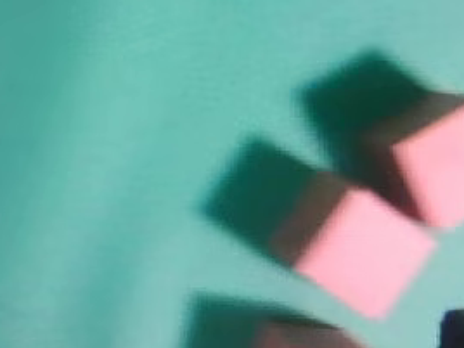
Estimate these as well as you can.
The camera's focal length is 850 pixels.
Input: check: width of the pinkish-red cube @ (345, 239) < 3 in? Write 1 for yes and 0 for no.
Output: 1
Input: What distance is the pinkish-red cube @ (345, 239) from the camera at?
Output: It's 9.5 in away.
